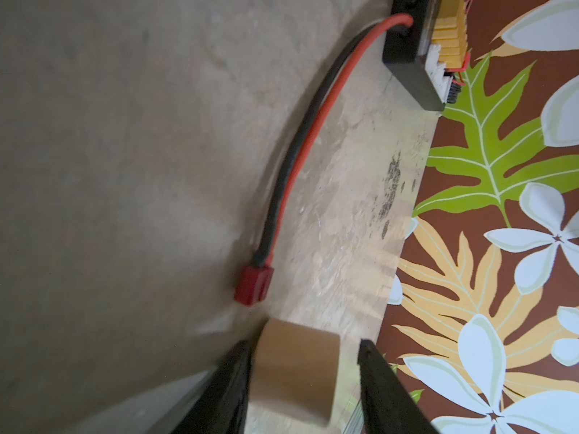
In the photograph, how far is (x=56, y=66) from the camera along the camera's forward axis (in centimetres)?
3.9

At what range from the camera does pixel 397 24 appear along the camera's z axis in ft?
0.369

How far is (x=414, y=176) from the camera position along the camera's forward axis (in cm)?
28.1

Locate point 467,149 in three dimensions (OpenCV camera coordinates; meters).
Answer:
(0.270, -0.096, 0.353)

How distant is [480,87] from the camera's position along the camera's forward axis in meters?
0.337

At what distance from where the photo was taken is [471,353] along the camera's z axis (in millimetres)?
374

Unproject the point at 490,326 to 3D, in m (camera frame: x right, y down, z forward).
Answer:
(0.308, 0.156, 0.354)

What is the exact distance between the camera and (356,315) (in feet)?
0.765

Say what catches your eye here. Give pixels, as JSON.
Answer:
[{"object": "bare wood cylinder", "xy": [295, 375]}]

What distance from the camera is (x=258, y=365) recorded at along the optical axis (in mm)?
88

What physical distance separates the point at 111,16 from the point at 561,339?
1.682ft

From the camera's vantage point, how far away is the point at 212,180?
0.215 ft

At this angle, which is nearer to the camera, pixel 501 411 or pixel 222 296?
pixel 222 296

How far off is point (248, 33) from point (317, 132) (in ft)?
0.114

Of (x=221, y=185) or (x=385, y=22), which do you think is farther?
(x=385, y=22)

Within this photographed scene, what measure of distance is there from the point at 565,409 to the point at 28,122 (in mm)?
562

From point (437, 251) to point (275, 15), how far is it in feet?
1.389
